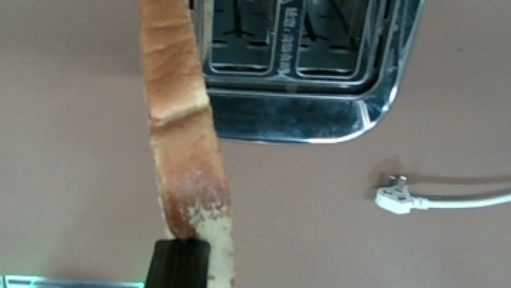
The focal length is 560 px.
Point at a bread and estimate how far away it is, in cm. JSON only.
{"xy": [193, 191], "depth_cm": 15.1}
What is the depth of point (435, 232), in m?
0.64
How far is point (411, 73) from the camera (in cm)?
53.8
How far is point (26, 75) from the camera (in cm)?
53.8
